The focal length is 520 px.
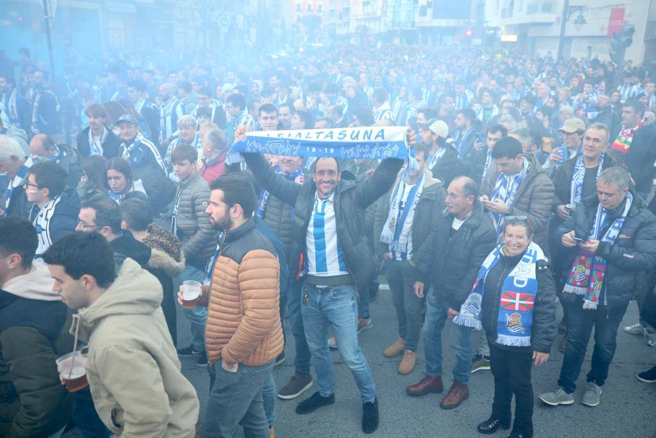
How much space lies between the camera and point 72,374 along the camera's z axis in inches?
103

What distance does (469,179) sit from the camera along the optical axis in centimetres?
447

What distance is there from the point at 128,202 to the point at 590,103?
1367cm

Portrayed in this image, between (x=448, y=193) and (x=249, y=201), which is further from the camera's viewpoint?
(x=448, y=193)

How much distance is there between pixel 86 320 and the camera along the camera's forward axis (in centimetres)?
245

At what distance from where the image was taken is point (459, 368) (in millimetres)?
4590

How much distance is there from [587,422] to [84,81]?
1618 cm

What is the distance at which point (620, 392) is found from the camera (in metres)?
4.77

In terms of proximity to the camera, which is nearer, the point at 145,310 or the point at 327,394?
the point at 145,310

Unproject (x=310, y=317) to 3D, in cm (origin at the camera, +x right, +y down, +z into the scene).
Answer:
(-14, 80, 427)

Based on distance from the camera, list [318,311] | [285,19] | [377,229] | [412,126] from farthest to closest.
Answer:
[285,19] → [412,126] → [377,229] → [318,311]

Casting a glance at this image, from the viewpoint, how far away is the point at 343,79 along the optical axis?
56.2 ft

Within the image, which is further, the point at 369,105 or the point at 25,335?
the point at 369,105

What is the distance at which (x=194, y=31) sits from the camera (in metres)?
41.8

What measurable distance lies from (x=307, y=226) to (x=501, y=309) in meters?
1.60

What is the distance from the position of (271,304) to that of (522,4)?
161ft

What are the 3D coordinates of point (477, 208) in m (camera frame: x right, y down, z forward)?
(1.29, -0.09, 4.53)

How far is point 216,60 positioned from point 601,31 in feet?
79.8

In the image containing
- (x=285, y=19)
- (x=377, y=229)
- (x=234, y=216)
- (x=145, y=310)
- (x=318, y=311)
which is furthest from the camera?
(x=285, y=19)

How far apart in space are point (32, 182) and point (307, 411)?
311cm

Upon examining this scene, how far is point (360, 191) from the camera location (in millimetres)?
4117

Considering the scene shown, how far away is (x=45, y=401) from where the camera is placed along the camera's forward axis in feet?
8.89

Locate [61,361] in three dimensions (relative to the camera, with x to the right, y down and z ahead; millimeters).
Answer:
(-1350, 721, 2658)
